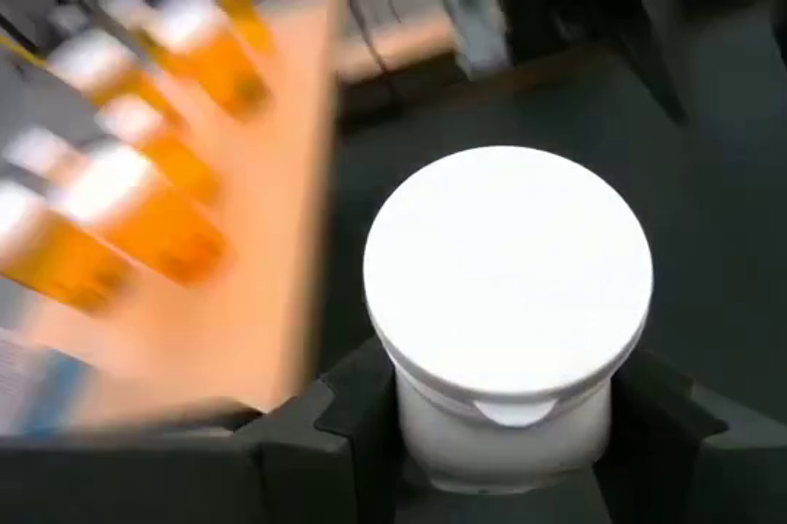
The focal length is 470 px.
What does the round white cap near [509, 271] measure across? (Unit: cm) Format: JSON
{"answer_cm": 4.1}
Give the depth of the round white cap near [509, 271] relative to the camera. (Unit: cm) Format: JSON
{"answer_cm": 6.9}
